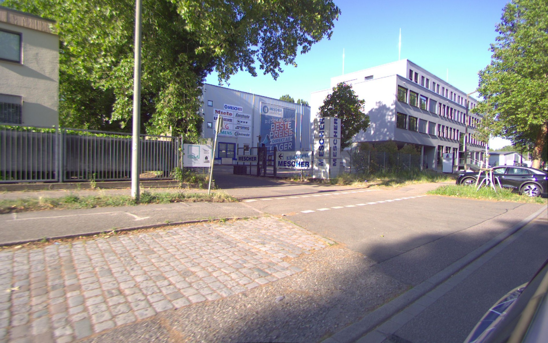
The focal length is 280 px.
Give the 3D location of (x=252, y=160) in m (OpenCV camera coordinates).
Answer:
(-1.50, -0.67, 24.07)

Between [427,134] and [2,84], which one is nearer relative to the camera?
[2,84]

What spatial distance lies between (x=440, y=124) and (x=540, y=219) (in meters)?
41.6

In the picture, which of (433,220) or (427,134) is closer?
(433,220)

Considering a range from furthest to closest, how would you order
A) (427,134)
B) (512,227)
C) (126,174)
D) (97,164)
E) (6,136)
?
1. (427,134)
2. (126,174)
3. (97,164)
4. (6,136)
5. (512,227)

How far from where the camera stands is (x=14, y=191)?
8.86 m

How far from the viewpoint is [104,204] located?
23.5ft

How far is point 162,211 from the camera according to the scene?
21.9ft

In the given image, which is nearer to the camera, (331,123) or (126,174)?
(126,174)

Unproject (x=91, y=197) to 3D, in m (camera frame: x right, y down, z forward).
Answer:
(-4.69, 0.74, 7.43)

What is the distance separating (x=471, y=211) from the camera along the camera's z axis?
363 inches

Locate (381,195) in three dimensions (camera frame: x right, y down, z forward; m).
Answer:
(5.13, 1.19, 13.12)

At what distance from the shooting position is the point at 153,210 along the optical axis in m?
6.76

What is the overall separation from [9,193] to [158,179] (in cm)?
467

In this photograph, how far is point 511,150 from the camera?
262 feet

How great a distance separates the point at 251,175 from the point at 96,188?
13688 mm

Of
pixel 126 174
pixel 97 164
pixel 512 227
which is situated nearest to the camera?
pixel 512 227

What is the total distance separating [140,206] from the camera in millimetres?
7306

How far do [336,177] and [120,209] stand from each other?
1475 cm

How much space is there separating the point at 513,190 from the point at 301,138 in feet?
143

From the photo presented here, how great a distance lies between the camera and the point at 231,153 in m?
46.6

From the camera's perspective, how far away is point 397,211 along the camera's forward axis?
8666mm

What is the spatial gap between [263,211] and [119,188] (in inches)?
242
